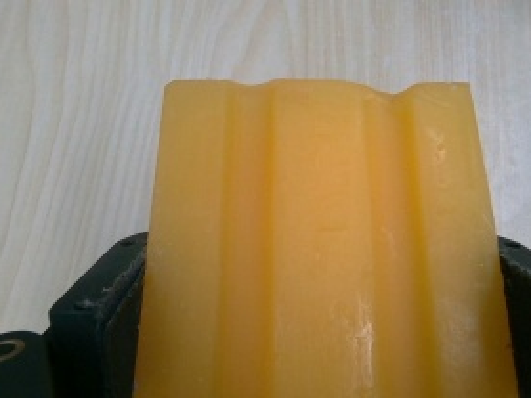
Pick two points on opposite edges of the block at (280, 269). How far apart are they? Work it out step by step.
True size ≈ 6.6 cm
Edges: (146, 269), (499, 269)
Size in the image = 499 - 146 = 353 px
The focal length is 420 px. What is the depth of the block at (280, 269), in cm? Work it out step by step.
Depth = focal length · true size / size in the image = 420 · 6.6 / 353 = 7.9 cm
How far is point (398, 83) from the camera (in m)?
0.20
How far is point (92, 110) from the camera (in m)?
0.21
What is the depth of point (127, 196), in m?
0.20
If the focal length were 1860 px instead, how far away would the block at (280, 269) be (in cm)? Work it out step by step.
Depth = focal length · true size / size in the image = 1860 · 6.6 / 353 = 34.8 cm
